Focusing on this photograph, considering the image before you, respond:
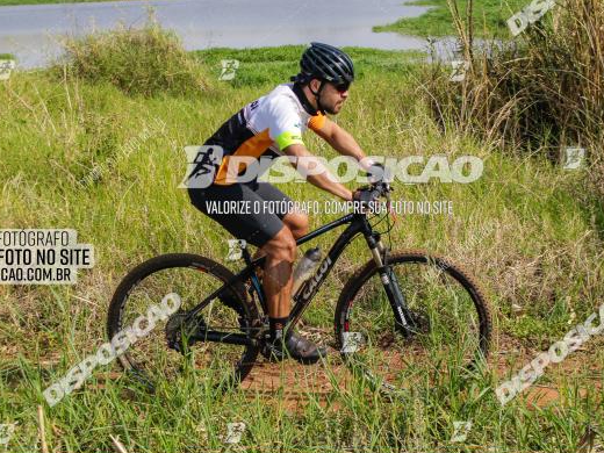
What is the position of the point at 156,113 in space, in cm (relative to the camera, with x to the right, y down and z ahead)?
(-181, -141, 1119)

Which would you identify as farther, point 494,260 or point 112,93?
point 112,93

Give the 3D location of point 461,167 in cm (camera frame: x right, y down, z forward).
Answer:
(142, -52, 788)

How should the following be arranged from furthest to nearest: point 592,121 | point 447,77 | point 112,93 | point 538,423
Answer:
1. point 112,93
2. point 447,77
3. point 592,121
4. point 538,423

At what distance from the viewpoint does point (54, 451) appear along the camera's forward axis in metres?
4.43

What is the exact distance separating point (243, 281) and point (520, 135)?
4.55 meters

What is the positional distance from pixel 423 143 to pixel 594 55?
1730 mm

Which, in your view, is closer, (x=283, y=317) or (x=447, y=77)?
(x=283, y=317)

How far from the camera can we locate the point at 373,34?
67.7 feet

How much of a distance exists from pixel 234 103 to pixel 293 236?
22.2 ft

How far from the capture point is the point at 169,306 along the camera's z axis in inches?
213

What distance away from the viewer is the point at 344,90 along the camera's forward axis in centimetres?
487

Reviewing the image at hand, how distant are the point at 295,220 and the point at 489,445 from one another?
1623 millimetres

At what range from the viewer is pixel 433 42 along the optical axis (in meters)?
9.56

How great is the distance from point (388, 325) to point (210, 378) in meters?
1.49

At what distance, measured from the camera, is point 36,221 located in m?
7.25

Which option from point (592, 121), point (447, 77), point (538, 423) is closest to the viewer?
point (538, 423)

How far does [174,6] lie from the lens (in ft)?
83.4

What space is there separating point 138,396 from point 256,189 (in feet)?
4.23

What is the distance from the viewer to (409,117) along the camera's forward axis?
9.37 m

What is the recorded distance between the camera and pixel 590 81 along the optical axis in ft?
25.6

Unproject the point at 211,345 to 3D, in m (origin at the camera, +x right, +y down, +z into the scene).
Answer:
(-0.58, 0.76, 5.81)
